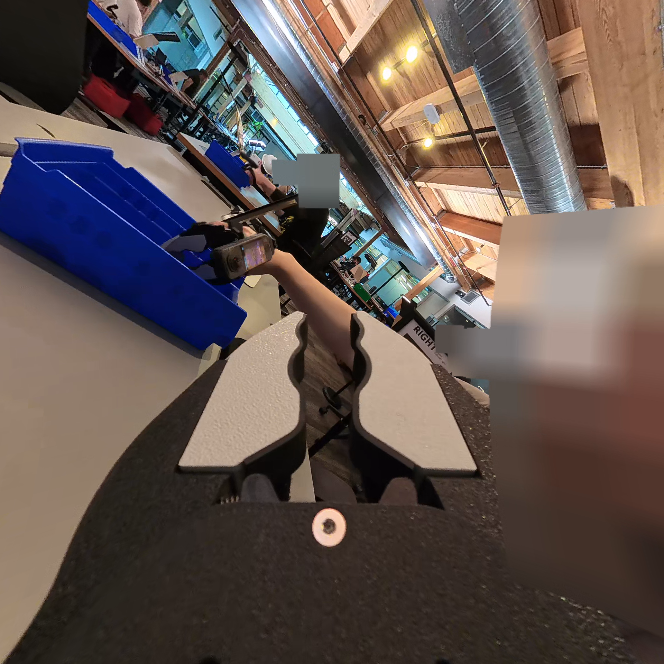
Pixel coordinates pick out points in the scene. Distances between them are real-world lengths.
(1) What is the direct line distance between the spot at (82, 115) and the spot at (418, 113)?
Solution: roughly 4.06m
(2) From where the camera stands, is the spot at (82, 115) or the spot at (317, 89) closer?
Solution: the spot at (82, 115)
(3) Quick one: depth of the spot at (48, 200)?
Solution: roughly 0.29m
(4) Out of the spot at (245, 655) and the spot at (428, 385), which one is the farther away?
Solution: the spot at (428, 385)
